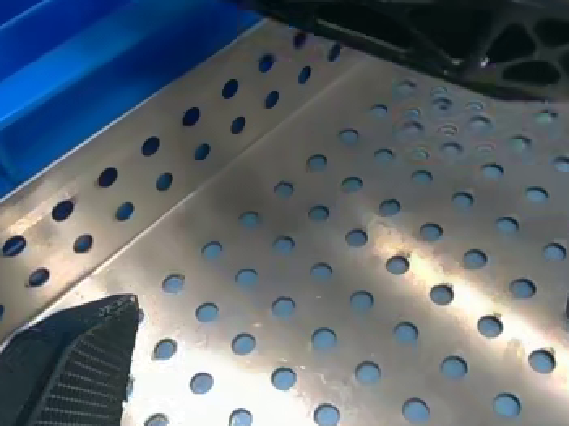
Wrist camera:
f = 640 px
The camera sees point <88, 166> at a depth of 0.180 m.
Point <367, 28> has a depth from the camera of 0.119 m.
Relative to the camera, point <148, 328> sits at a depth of 0.189 m.
